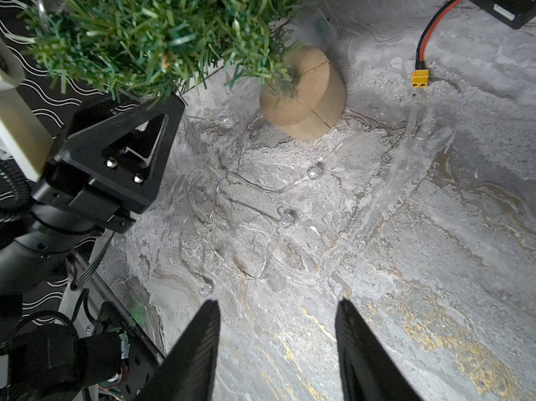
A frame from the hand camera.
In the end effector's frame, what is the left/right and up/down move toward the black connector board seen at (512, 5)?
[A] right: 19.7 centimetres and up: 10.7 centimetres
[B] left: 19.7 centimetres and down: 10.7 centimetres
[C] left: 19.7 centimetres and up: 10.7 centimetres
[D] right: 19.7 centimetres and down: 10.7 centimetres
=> A
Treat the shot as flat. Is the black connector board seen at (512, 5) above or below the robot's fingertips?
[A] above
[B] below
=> A
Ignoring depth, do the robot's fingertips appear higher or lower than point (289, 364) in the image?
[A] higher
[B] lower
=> A
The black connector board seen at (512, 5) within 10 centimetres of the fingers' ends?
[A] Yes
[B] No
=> B
